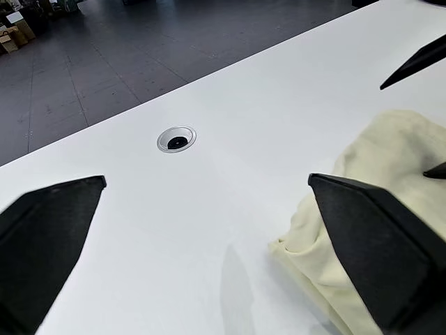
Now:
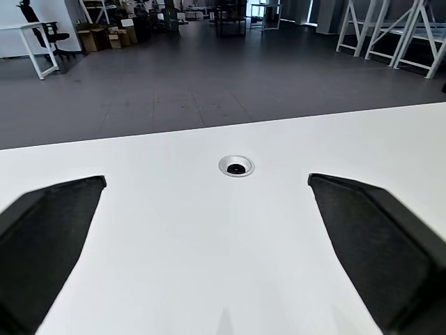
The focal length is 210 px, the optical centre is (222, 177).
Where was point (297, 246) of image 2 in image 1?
[259, 201]
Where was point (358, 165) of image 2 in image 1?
[298, 98]
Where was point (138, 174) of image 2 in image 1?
hidden
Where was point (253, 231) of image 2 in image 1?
[211, 202]
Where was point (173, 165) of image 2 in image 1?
[105, 161]
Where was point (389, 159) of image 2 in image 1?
[325, 83]
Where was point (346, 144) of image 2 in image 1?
[282, 81]
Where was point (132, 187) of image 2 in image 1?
hidden
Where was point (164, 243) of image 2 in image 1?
[117, 251]
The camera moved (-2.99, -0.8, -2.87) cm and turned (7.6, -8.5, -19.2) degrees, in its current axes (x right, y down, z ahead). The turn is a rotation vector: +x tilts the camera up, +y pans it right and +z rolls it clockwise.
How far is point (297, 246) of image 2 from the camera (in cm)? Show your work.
Match in image 1: (259, 201)
Lens distortion: small
Corrected for the turn = (259, 201) rotated by (-7.6, 8.5, 19.2) degrees = (278, 248)
Disparity in x = 278 - 297 = -19 px
Pixels from centre = 278 - 222 = 56 px
Depth = (focal length * move right - pixels from centre * move ahead) / disparity = (210 * (-2.99) - 56 * (-2.87)) / (-19) = (-627.9 - (-160.72)) / (-19) = -467.18 / (-19) = 24.6 cm
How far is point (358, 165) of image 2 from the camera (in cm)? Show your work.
Match in image 1: (298, 98)
Lens distortion: small
Corrected for the turn = (298, 98) rotated by (-7.6, 8.5, 19.2) degrees = (350, 159)
Disparity in x = 350 - 358 = -8 px, too small to triangulate
Depth by eye ~ 36.9 cm
